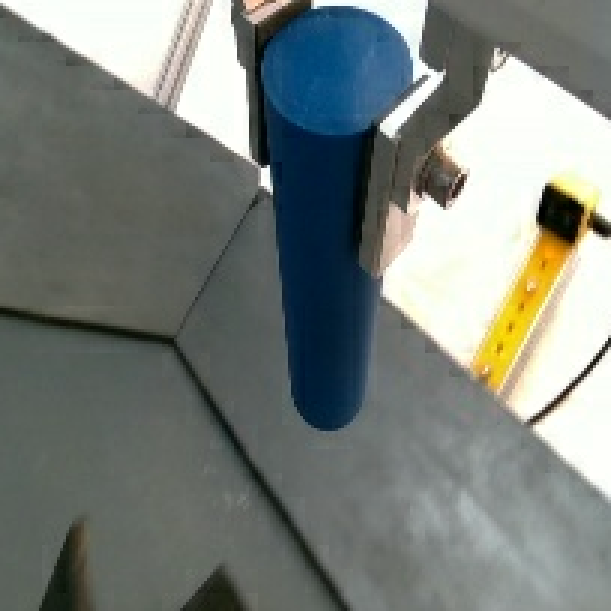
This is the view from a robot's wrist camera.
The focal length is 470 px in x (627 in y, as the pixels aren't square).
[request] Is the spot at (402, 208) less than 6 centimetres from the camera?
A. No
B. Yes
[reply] A
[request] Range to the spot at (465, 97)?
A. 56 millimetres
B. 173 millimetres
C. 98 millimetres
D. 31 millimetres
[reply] C
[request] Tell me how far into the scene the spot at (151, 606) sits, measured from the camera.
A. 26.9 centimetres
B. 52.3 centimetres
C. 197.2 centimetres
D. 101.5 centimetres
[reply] A
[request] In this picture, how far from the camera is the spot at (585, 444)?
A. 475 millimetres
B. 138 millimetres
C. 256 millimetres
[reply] A
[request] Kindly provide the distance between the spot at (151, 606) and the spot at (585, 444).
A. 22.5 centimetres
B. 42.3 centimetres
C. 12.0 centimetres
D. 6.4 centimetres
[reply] B
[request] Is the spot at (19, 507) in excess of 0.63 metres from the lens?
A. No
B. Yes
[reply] A
